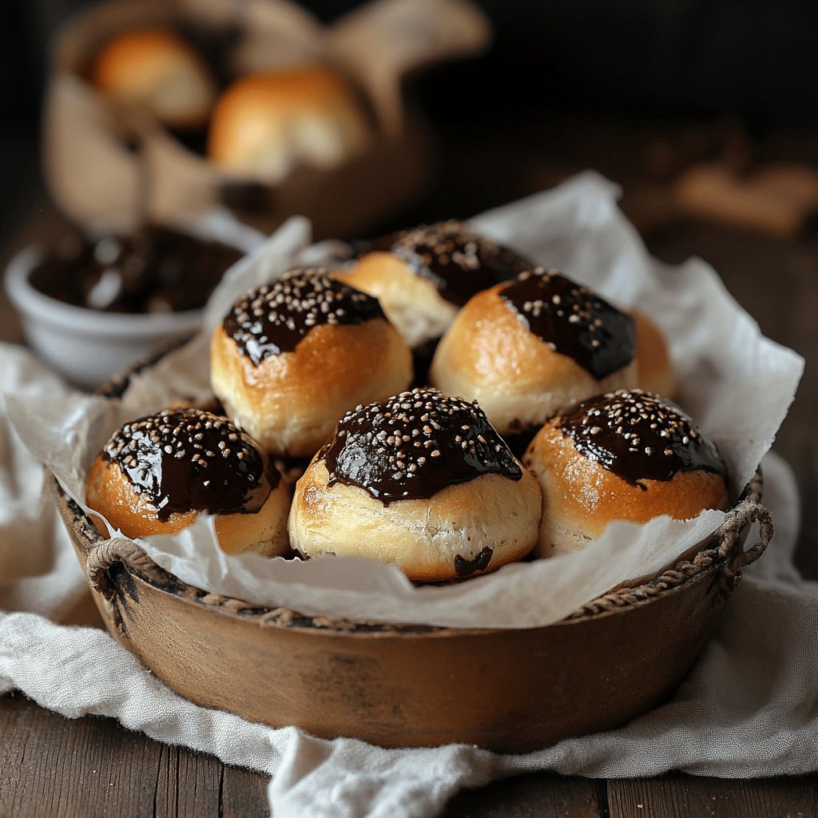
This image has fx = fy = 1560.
Which object, the white ceramic bowl @ (86,329) or the wooden bowl @ (415,657), has more distance to the camera?
white ceramic bowl
